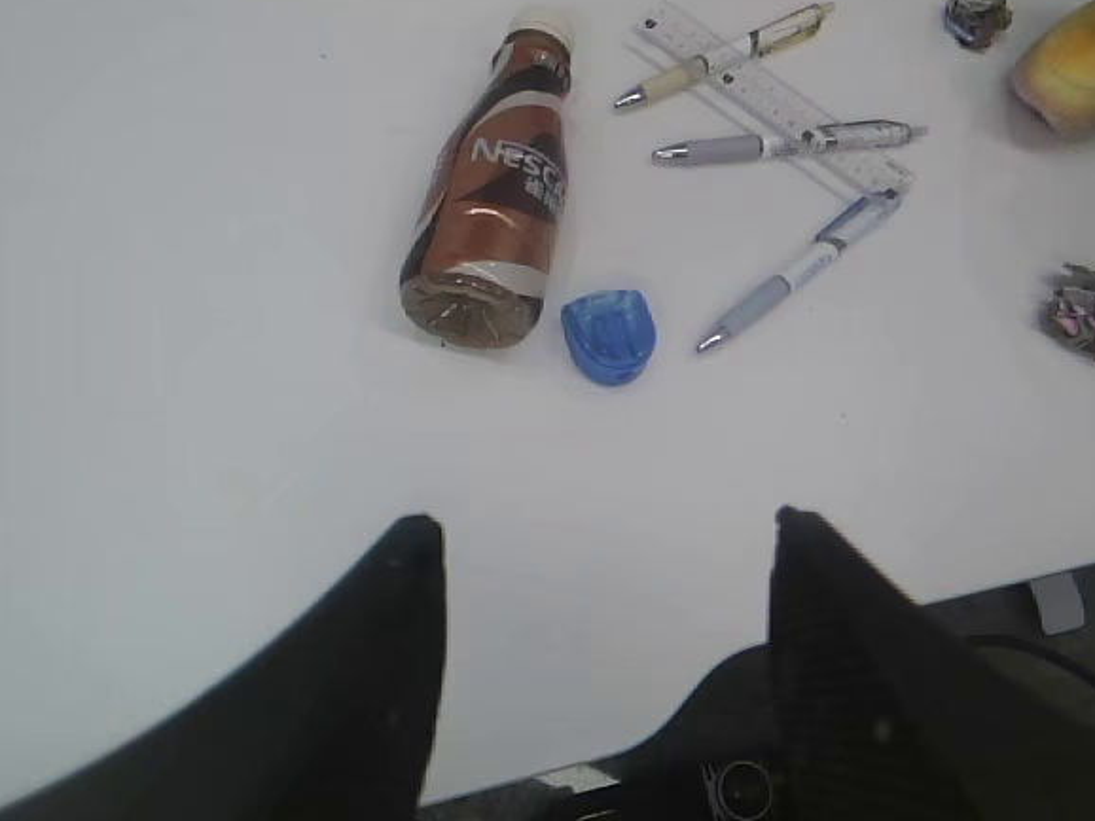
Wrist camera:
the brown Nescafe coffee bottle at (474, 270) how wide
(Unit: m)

0.053 metres

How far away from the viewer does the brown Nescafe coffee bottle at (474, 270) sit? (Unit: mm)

352 millimetres

